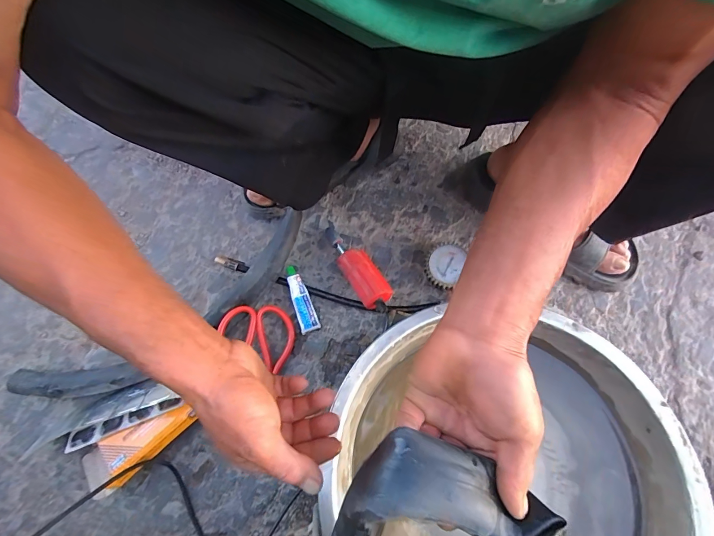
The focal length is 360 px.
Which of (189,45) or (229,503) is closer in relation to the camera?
(189,45)

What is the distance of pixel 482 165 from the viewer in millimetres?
570

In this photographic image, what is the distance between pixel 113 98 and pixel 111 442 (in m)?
0.431

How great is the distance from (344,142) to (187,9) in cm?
29.0

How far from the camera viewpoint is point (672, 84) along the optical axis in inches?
9.92

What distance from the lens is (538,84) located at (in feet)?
1.297

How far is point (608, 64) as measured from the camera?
0.267 meters

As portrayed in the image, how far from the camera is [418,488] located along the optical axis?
231 millimetres

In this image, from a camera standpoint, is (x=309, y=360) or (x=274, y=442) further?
(x=309, y=360)

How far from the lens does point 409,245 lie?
0.564m

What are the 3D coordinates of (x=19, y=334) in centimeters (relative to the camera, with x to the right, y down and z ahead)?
(-50.5, 9.9, 53.4)

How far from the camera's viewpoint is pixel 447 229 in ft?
1.884

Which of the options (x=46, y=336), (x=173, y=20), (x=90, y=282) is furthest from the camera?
(x=46, y=336)

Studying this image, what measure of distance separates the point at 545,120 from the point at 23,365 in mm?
725

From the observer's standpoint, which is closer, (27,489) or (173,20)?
(173,20)

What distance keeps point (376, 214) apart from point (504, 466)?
41.2 cm

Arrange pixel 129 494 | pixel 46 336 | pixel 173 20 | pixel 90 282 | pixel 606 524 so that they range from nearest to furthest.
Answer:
pixel 173 20 → pixel 90 282 → pixel 606 524 → pixel 129 494 → pixel 46 336

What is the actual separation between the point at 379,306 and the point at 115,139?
600 mm

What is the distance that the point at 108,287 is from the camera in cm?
24.7

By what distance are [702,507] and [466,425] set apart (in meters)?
0.282

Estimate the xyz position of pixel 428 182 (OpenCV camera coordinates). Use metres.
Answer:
(0.122, -0.144, 0.604)

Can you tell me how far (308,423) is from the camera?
1.079ft

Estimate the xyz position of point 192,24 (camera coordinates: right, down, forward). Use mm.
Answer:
(-104, -153, 225)
